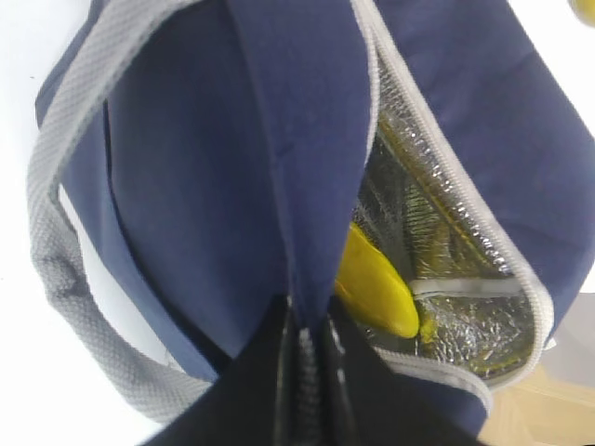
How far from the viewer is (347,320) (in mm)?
102

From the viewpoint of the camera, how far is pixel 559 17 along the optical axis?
509 millimetres

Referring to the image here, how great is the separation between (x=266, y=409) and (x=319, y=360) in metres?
0.03

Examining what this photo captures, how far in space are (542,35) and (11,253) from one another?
1.730 feet

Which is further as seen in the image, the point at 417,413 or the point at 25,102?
the point at 25,102

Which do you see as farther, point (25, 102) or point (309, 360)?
point (25, 102)

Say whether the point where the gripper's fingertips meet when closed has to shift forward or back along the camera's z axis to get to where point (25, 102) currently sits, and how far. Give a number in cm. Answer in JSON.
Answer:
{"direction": "forward", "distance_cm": 15.6}

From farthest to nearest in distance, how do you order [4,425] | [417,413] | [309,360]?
[4,425]
[309,360]
[417,413]

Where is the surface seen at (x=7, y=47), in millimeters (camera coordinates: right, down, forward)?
(-174, -96, 277)

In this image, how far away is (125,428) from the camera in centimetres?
27.7

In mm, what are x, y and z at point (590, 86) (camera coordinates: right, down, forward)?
(327, -135, 515)

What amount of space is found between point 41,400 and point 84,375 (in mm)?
24

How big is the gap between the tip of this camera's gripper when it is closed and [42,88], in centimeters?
24.5

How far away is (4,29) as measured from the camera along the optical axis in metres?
0.28

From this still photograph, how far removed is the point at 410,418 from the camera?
6.7cm

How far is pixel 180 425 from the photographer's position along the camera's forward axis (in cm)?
6.6

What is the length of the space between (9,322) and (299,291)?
0.22 metres

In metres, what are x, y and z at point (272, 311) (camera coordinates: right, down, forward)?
(-0.006, 0.024, 0.105)

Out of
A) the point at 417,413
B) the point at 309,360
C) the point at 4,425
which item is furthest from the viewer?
the point at 4,425

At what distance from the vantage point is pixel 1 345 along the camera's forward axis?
0.26 m

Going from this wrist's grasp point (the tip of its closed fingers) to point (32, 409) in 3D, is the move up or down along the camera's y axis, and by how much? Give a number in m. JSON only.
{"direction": "down", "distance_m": 0.081}

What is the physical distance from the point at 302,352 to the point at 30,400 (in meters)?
0.23

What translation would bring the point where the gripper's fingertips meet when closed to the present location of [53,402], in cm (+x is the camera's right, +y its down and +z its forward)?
(-14.1, 7.9, 14.1)

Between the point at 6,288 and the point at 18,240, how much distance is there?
0.091 feet

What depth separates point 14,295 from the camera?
0.855ft

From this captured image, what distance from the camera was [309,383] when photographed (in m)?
0.09
